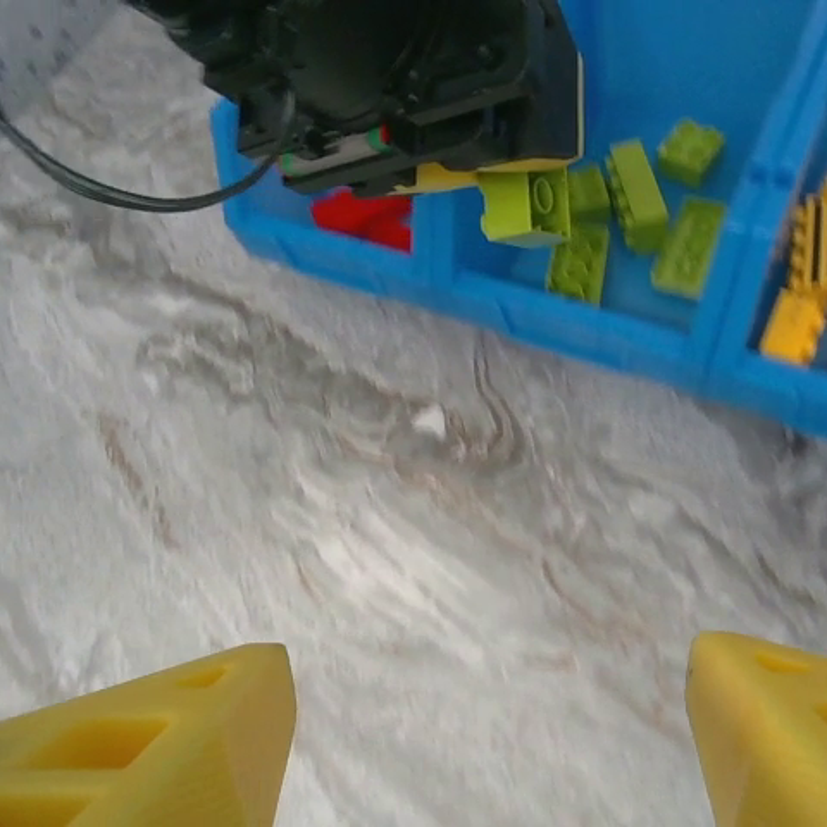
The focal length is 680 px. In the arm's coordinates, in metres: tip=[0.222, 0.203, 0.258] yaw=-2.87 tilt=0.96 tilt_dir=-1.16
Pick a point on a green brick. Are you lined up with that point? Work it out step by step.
Green brick: pixel (679, 271)
Going straight down, the gripper lands at: (595, 749)
Offset right in the picture ~ 0.074 m
Offset up in the picture ~ 0.242 m
Picture right, in the arm's axes = (cos(yaw), sin(yaw)) = (cos(-2.87), sin(-2.87)) = (-0.963, -0.268)
Picture up, in the arm's axes = (-sin(yaw), cos(yaw)) = (0.268, -0.963)
Move = offset right * picture right + offset up * picture up = 0.074 * (-0.963, -0.268) + 0.242 * (0.268, -0.963) = (-0.006, -0.253) m
Target = tip + move = (0.222, 0.203) + (-0.006, -0.253) = (0.216, -0.050) m
Distance to move = sqrt((-0.006)**2 + (-0.253)**2) = 0.253 m
Lined up (within 0.02 m)? 0.253 >= 0.02, so no
